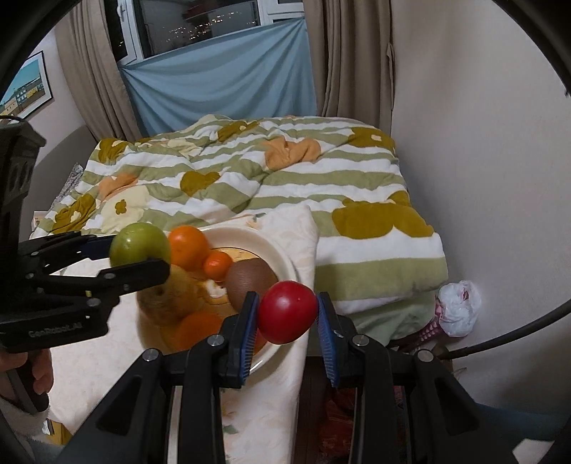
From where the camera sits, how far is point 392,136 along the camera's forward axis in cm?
99.3

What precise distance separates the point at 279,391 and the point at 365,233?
337 millimetres

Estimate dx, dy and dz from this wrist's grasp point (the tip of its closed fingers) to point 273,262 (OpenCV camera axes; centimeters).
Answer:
(-1.6, -1.6, 12.6)

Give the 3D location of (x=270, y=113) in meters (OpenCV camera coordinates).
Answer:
(-0.102, -0.866, 1.268)

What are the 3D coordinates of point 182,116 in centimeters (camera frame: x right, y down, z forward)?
(-74.9, -91.8, 125.6)

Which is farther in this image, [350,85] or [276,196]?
[350,85]

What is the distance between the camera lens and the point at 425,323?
18.45 inches

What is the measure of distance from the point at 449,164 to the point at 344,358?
0.76 m

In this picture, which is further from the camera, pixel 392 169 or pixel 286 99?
pixel 286 99

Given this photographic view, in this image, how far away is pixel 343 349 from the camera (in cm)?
7.3

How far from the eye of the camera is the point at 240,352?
71mm

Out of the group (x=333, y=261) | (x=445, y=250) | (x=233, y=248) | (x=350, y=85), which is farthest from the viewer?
(x=350, y=85)

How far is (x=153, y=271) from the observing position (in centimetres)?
12.7

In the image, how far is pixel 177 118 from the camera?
126.1 cm

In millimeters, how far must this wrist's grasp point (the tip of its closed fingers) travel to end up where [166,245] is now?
98

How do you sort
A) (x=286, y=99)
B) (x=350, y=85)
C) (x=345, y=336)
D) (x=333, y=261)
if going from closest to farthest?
(x=345, y=336) → (x=333, y=261) → (x=350, y=85) → (x=286, y=99)

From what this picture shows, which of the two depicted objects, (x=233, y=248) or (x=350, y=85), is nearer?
(x=233, y=248)

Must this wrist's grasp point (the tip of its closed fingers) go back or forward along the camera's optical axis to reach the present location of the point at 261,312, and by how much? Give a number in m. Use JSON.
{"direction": "back", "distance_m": 0.021}

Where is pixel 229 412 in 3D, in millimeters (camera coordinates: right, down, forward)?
(-58, 172, 170)

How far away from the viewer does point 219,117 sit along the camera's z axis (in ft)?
3.65

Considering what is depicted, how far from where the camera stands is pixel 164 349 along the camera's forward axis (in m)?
0.20

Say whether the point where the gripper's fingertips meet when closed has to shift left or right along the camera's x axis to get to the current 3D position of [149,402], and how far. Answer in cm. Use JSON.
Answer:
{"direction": "left", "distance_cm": 4.1}

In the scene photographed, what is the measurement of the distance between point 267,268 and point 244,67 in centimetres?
138.6

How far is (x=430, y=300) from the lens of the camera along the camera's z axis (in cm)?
44.6

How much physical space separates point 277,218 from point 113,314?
0.30 m

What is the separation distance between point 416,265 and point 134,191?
955 millimetres

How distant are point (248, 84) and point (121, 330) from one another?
1.43 meters
